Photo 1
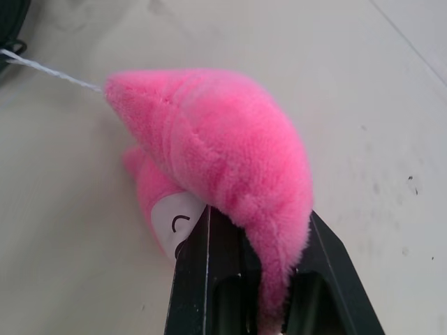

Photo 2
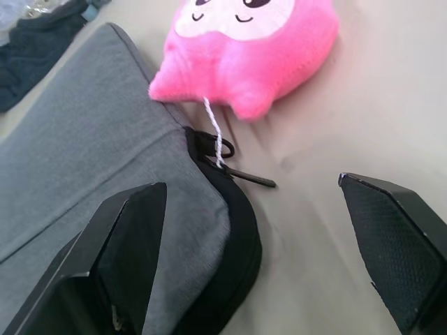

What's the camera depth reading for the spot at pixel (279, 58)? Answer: ~13.6 cm
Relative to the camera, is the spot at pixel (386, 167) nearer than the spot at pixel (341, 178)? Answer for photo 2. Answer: no
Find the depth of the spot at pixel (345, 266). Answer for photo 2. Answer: ~11.2 cm
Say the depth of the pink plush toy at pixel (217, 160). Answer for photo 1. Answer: ~6.1 cm
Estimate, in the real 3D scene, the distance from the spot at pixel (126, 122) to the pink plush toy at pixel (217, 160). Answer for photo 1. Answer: ~4.2 cm
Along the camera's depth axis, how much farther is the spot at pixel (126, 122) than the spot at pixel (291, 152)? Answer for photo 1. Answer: ~2.4 cm
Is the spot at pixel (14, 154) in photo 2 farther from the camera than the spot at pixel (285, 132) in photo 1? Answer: yes
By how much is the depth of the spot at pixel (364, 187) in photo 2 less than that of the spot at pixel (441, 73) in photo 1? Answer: 18.8 cm
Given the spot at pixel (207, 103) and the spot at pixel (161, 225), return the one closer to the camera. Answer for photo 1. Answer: the spot at pixel (207, 103)
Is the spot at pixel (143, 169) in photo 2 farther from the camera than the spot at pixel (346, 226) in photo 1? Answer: no
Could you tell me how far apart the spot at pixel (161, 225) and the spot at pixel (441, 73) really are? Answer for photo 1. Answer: ~32.0 cm
